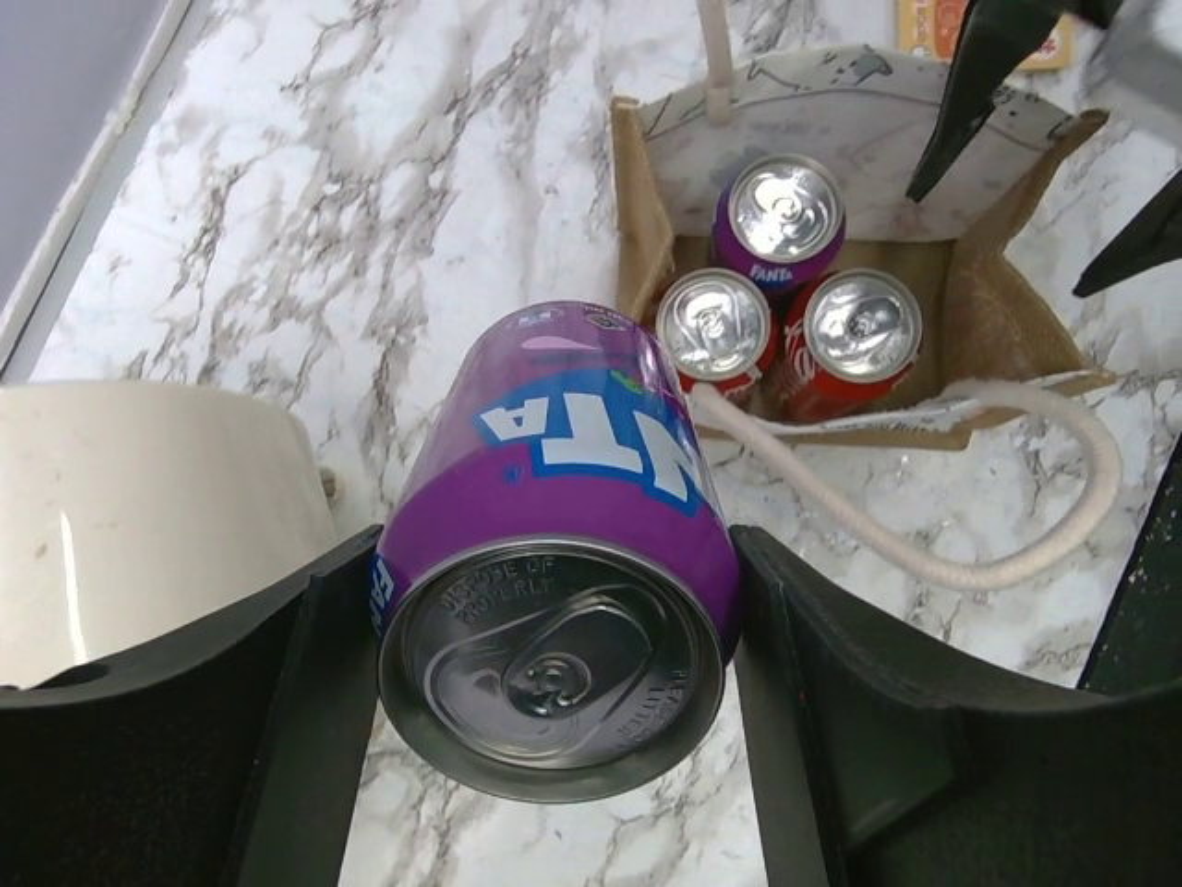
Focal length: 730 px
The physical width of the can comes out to six centimetres.
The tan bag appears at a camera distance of thirty-one centimetres.
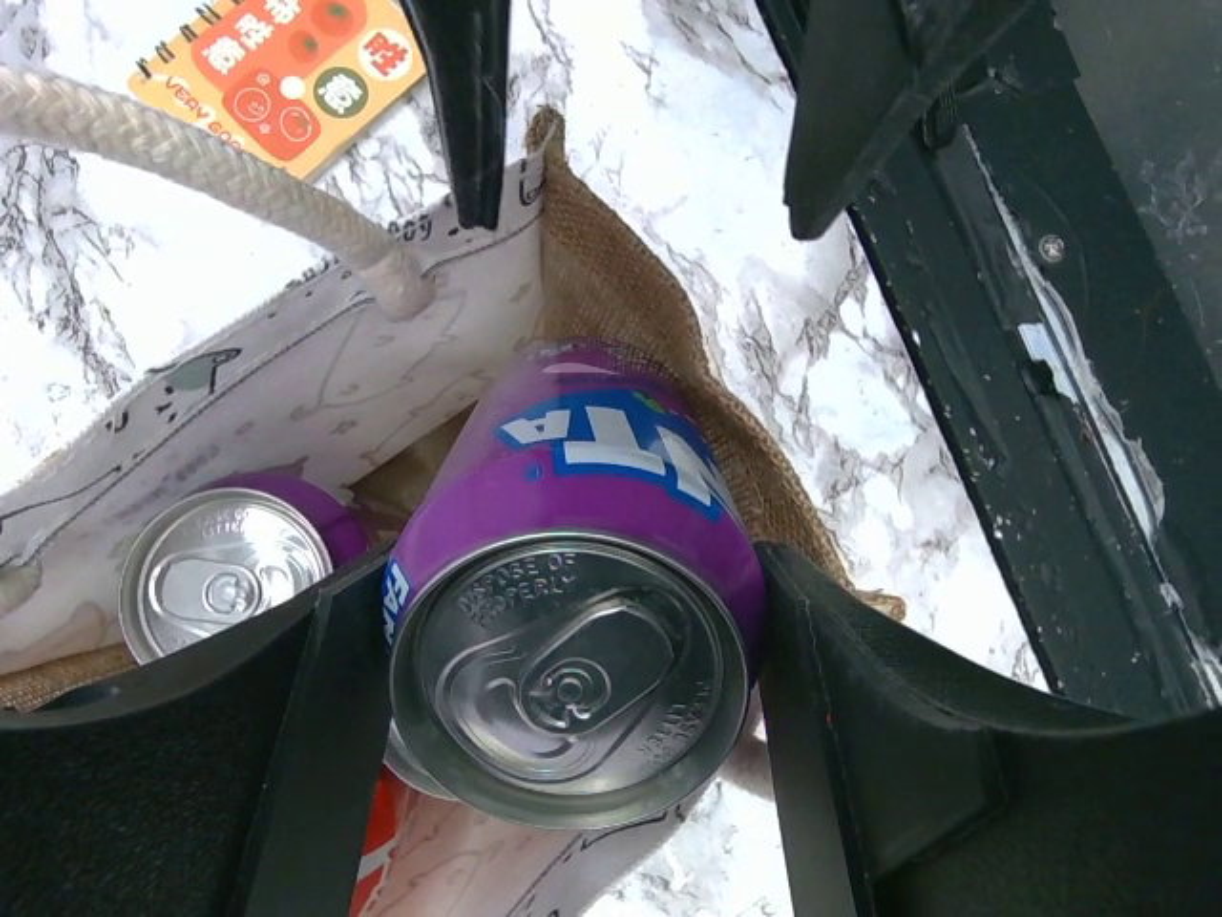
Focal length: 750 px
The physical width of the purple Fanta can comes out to six centimetres.
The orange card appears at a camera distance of thirty-one centimetres.
